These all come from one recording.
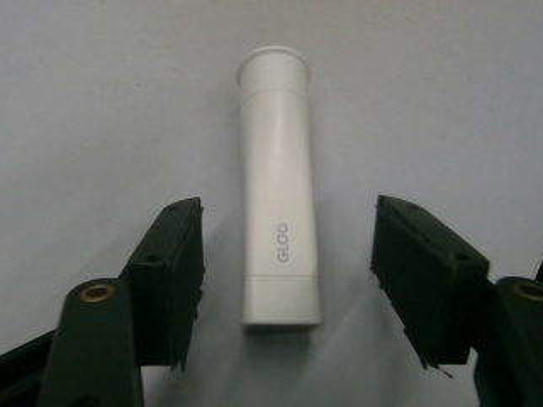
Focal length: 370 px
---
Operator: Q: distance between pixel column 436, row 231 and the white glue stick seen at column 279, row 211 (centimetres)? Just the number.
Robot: 4.0
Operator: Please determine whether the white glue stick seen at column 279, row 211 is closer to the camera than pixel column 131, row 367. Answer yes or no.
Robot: no
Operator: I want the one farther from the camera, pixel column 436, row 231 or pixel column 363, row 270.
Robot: pixel column 363, row 270
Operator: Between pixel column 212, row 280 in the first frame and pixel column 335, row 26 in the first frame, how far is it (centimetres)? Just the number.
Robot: 12.9
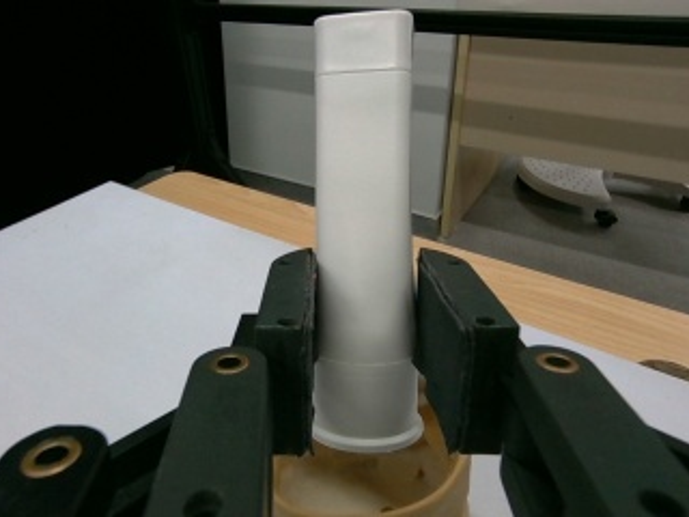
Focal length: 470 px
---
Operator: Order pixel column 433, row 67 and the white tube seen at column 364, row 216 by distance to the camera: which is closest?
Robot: white tube seen at column 364, row 216
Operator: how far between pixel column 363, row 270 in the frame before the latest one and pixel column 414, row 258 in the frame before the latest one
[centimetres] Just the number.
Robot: 4.0
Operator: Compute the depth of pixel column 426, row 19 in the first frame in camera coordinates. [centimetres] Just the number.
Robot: 17.9
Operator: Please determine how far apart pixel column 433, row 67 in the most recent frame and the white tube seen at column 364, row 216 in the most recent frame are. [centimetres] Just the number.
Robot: 127.6
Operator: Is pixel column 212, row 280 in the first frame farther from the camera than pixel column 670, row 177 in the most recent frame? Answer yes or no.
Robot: no
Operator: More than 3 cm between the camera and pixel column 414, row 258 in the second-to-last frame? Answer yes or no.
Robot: yes
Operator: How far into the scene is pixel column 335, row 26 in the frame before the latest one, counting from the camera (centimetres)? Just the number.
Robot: 17.0
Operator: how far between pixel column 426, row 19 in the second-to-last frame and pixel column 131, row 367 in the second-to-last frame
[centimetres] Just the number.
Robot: 19.4
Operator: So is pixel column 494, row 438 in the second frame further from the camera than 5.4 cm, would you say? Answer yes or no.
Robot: yes
